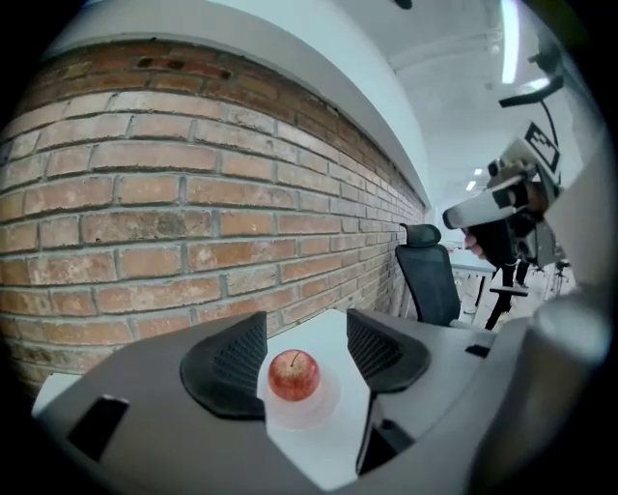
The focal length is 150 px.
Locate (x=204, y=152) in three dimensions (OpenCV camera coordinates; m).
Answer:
(-0.185, -0.165, 0.200)

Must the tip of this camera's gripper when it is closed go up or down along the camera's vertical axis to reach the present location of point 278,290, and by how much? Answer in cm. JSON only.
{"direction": "down", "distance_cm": 5.2}

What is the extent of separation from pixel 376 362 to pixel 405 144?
93.4cm

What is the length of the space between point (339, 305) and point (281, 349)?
10.93 inches

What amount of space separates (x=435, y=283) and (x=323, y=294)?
0.714 meters

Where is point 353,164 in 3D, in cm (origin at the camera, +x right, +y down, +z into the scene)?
(17.4, -30.9, 50.6)

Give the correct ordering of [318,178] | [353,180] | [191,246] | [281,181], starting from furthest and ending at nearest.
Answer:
[353,180]
[318,178]
[281,181]
[191,246]

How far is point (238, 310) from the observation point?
264 mm

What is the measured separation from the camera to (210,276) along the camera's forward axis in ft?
0.755

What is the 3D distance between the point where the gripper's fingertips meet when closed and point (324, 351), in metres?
0.254

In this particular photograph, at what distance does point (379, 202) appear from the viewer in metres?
0.684

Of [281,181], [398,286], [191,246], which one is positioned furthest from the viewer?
[398,286]

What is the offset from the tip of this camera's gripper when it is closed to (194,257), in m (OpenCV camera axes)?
(-0.201, -0.032, 0.100)

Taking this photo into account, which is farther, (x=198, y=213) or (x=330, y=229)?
(x=330, y=229)

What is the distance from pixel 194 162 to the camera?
193mm

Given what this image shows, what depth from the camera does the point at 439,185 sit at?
2012 mm

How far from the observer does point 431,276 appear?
26.82 inches

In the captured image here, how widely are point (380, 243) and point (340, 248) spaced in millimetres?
363

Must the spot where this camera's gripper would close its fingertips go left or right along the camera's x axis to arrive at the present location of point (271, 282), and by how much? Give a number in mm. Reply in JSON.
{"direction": "left", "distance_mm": 90}

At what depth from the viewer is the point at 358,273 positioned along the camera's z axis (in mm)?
572

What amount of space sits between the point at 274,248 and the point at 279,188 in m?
0.137

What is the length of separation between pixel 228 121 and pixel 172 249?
0.861ft

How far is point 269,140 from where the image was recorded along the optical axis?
0.281 metres

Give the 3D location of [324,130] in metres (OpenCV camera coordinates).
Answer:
(0.051, -0.365, 0.390)

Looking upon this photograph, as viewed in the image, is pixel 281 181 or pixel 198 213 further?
pixel 281 181

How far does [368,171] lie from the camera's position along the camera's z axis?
59.0 cm

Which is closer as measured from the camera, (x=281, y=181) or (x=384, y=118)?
(x=281, y=181)
